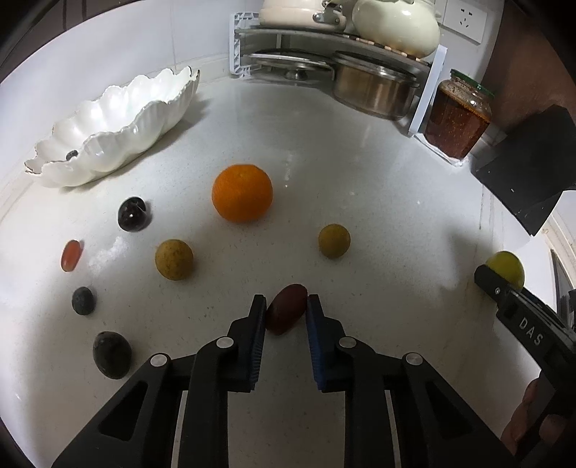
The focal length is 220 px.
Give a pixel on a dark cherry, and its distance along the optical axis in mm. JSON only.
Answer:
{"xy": [133, 213], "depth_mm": 140}

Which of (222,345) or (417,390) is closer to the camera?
(417,390)

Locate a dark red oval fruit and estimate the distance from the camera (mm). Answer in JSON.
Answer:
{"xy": [287, 313], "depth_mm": 109}

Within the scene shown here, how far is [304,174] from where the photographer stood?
0.660 ft

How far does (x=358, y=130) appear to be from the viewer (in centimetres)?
27.0

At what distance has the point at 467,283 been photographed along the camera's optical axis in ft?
0.485

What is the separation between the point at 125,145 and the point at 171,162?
5.6cm

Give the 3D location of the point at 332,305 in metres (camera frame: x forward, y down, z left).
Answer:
(0.134, 0.039, -0.029)

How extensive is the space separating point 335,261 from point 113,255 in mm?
174

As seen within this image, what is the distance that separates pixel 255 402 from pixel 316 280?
86mm

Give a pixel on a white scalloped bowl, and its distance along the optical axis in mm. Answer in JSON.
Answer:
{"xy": [118, 122], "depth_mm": 256}

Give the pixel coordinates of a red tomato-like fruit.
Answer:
[71,254]

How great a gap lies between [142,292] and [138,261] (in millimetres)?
26

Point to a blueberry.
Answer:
(82, 300)

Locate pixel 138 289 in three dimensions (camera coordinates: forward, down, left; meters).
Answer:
(0.127, 0.032, 0.103)

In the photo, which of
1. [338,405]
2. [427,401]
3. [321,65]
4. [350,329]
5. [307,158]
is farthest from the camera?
[321,65]

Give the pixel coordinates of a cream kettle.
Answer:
(396, 25)

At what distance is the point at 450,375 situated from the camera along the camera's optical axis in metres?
0.105

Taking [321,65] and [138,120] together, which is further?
[321,65]

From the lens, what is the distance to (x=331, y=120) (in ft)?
0.915

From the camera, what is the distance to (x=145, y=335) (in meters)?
0.111

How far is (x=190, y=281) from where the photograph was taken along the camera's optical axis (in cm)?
13.5

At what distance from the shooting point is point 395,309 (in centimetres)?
13.4
